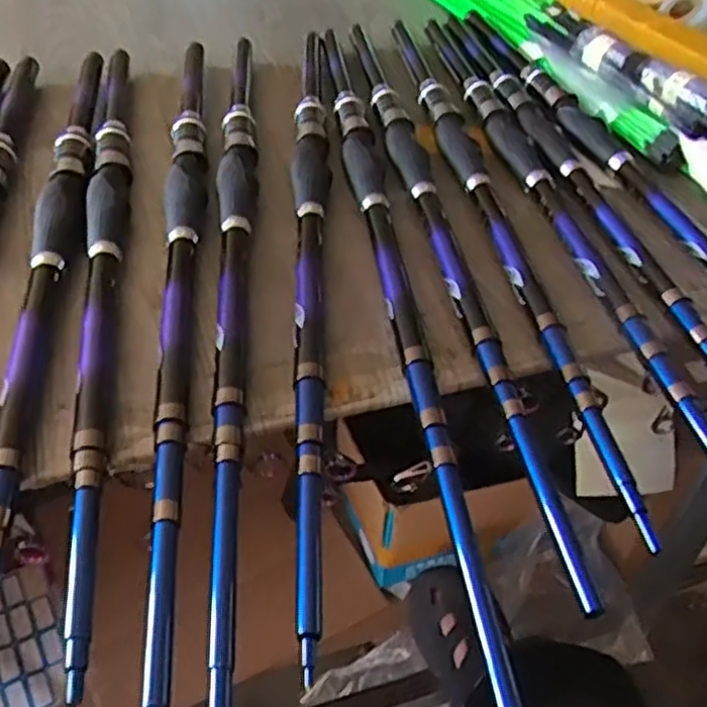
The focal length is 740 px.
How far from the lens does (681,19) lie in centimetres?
74.9

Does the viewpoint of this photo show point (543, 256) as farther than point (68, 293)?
Yes

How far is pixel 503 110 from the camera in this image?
68.3 cm

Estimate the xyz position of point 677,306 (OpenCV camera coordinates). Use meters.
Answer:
(0.214, -0.031, 0.487)

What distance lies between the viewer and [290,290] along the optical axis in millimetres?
498

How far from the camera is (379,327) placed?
1.570 feet

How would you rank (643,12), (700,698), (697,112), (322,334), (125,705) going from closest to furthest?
1. (322,334)
2. (697,112)
3. (643,12)
4. (125,705)
5. (700,698)

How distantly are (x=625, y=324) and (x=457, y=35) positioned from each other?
492 millimetres

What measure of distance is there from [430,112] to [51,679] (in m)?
0.832

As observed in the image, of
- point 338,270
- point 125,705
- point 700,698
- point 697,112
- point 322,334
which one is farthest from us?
point 700,698

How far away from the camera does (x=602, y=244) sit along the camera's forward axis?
0.554m

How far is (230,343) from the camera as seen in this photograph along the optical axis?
0.451 meters

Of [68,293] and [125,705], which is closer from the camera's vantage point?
[68,293]

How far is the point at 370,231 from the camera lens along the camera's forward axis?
546 mm

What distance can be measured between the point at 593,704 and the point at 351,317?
13.26 inches

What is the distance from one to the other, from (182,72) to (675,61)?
48.3 cm

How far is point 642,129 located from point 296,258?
14.22 inches

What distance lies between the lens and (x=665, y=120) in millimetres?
645

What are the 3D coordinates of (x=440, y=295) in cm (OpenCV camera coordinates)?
(6.0, -4.0, 51.0)

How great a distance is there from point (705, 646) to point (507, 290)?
946mm

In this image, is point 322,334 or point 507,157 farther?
point 507,157

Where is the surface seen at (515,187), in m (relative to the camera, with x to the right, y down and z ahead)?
(0.134, -0.137, 0.613)

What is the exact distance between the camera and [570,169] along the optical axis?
0.608m
